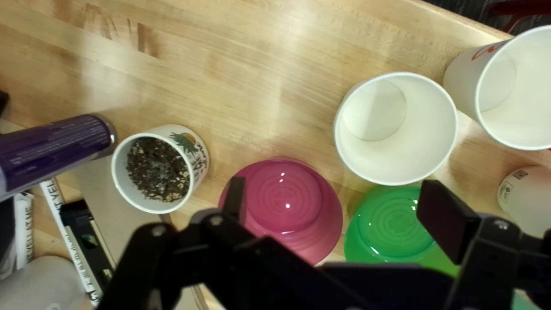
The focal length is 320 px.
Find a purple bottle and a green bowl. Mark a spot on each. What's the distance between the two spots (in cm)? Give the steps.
Purple bottle: at (54, 147), depth ≈ 28.2 cm
Green bowl: at (391, 226), depth ≈ 33.2 cm
Gap across the image ≈ 33.0 cm
Depth gap = 33.2 − 28.2 = 5.0 cm
Straight-line distance = √(gap across the image² + depth gap²) = √(33.0² + 5.0²) = 33.4 cm
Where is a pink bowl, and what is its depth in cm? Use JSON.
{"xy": [284, 200], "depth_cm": 34.0}
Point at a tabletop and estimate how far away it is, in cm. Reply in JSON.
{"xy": [241, 78], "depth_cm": 31.5}
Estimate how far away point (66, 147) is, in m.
0.29
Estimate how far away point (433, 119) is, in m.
0.24
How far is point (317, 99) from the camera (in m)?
0.31
